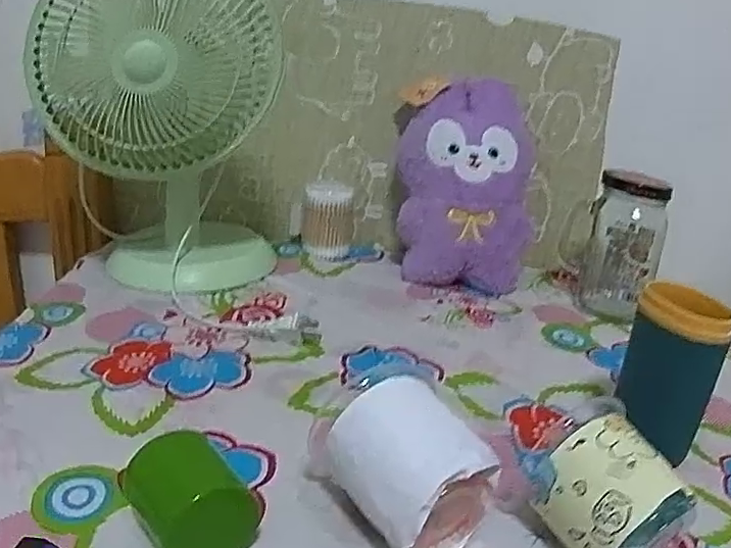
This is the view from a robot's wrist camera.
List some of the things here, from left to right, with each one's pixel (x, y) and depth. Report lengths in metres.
cotton swab container: [328, 228], 0.665 m
purple plush toy: [466, 159], 0.580 m
clear glass jar: [625, 241], 0.544 m

